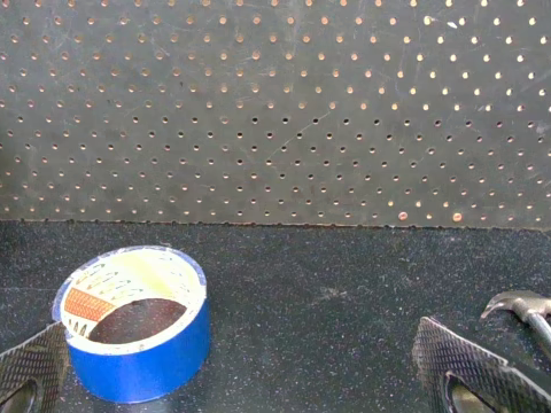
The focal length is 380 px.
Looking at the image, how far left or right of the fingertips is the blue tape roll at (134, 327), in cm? 7.9 centimeters left
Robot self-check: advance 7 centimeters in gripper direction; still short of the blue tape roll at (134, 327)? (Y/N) Y
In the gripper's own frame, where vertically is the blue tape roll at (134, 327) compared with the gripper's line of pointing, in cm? 12.8 centimeters down
